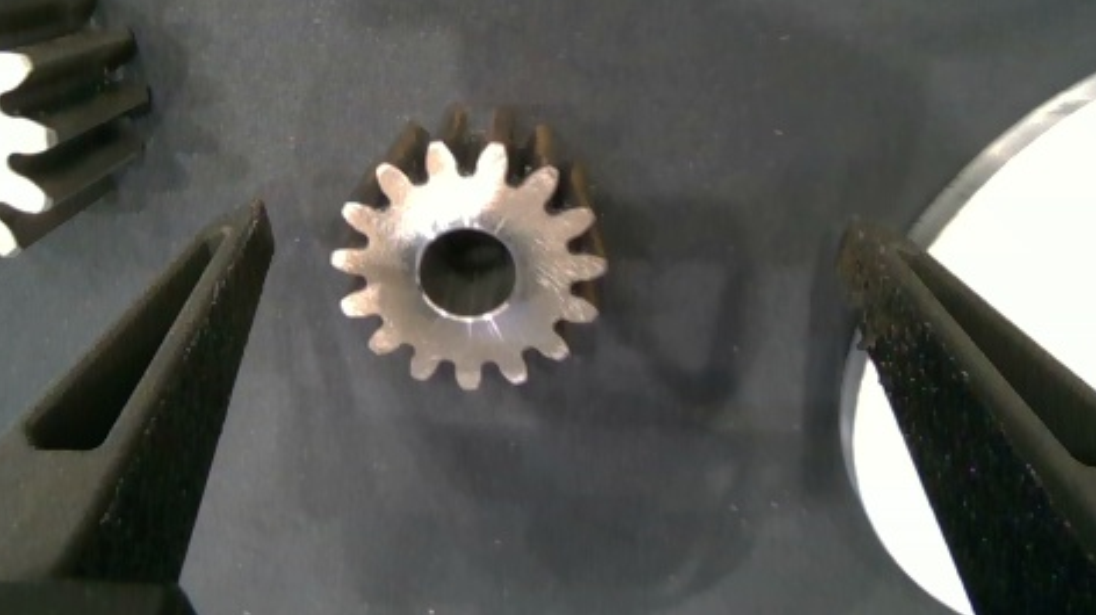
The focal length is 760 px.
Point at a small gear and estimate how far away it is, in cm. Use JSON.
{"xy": [474, 272], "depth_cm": 13.8}
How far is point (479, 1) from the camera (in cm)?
12.4
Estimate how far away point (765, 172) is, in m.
0.134
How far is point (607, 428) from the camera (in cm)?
15.8
